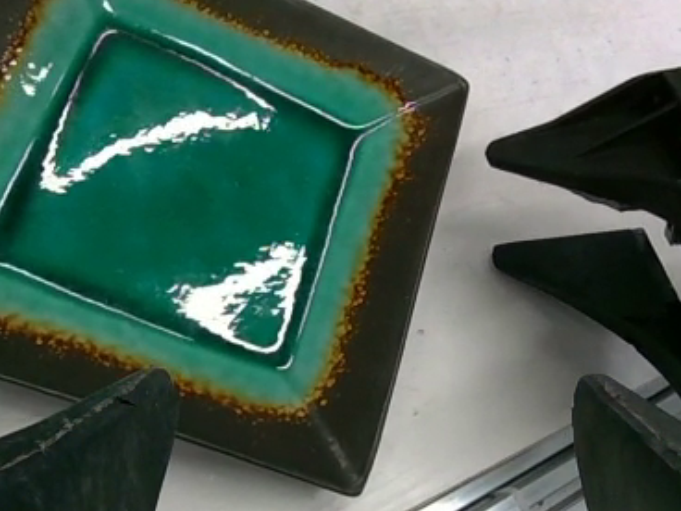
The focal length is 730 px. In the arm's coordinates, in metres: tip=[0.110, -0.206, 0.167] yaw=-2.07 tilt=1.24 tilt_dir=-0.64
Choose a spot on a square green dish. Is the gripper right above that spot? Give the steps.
Square green dish: pixel (145, 160)
Going straight down, the gripper lands at: (239, 459)
Offset right in the picture ≈ -0.046 m
Offset up in the picture ≈ 0.121 m
Picture right, in the arm's axes = (cos(yaw), sin(yaw)) = (cos(-2.07), sin(-2.07)) = (-0.479, -0.878)
Picture up, in the arm's axes = (-sin(yaw), cos(yaw)) = (0.878, -0.479)
Move = offset right × picture right + offset up × picture up = -0.046 × (-0.479, -0.878) + 0.121 × (0.878, -0.479) = (0.128, -0.018) m
New position = tip + move = (0.110, -0.206) + (0.128, -0.018) = (0.238, -0.224) m
Length of the move = √(0.128² + (-0.018)²) = 0.129 m
Lined up (within 0.02 m)? 0.129 ≥ 0.02, so no
